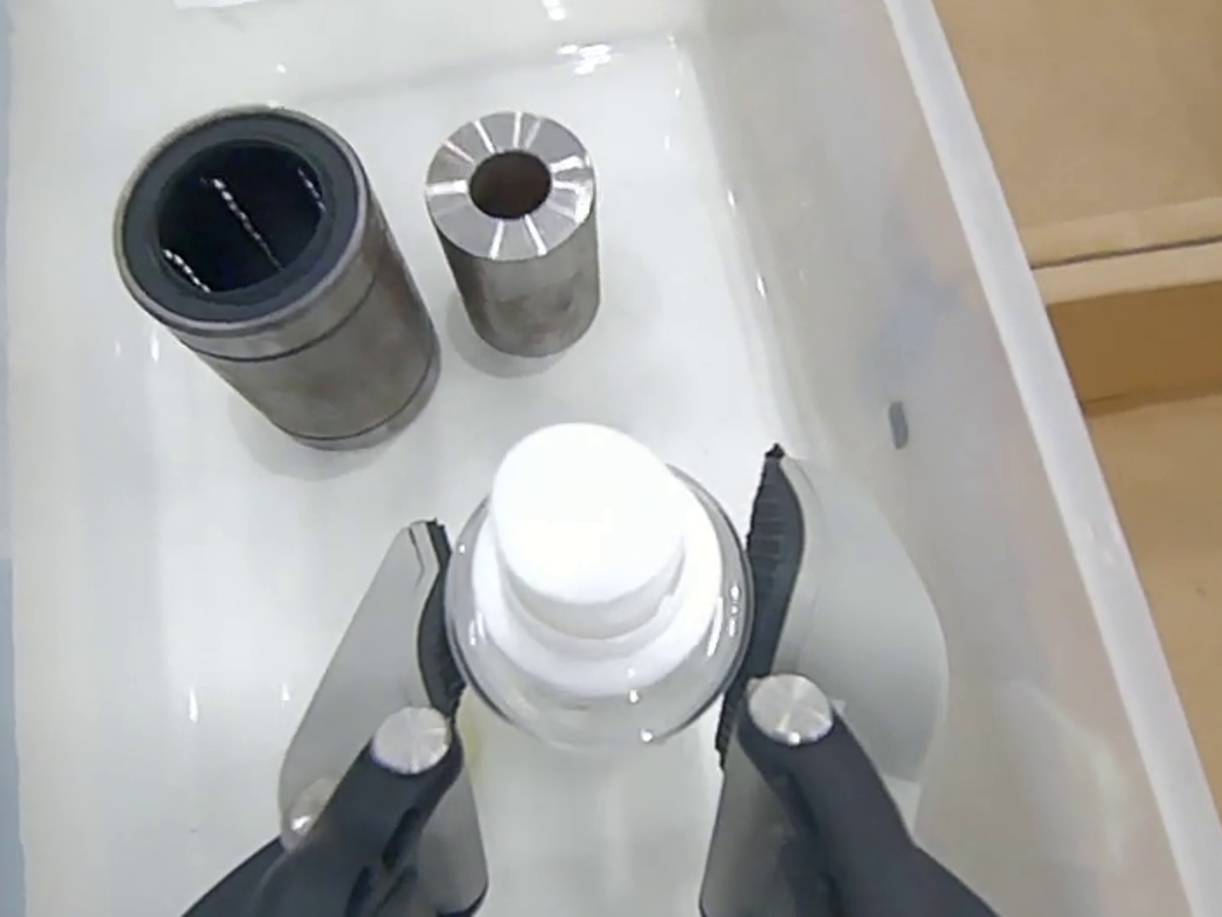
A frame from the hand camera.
Please tell me how long the smaller bush is. Report lengths in centimetres. Answer: 6.0
Find the true width of the smaller bush. Report lengths in centimetres. Answer: 3.4
depth from camera for the smaller bush
Report lengths in centimetres. Answer: 18.0
Range to the sleeve? Report lengths in centimetres. Answer: 15.7
